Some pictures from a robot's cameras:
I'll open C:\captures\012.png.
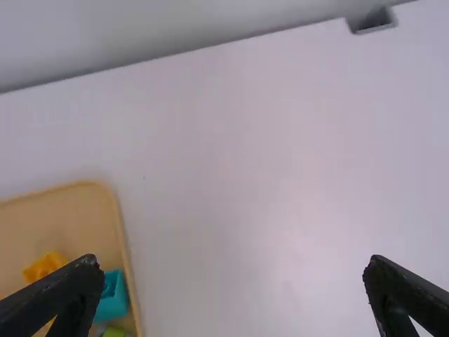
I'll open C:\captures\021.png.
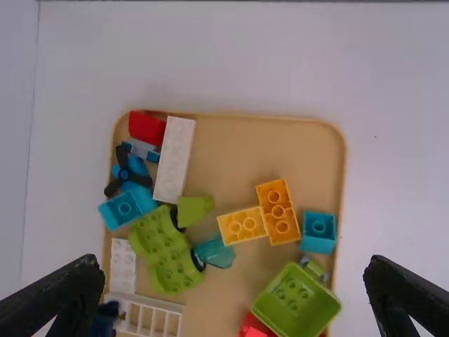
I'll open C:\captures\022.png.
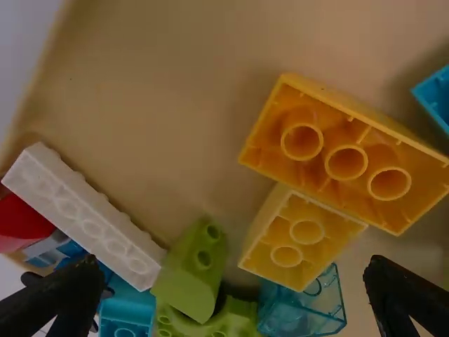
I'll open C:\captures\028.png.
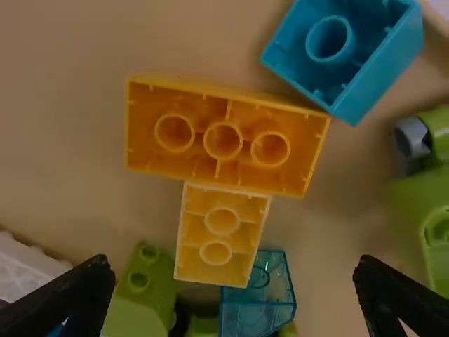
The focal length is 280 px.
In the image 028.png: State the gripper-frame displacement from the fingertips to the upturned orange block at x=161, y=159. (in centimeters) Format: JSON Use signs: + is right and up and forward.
{"right_cm": -2.6, "up_cm": 3.3, "forward_cm": 2.1}
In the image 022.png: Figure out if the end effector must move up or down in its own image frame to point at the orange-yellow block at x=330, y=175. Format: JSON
{"answer": "up"}
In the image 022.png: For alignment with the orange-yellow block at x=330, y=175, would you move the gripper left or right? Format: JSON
{"answer": "right"}
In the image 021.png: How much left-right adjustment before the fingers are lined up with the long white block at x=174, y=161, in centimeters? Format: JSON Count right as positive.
{"right_cm": -6.4}
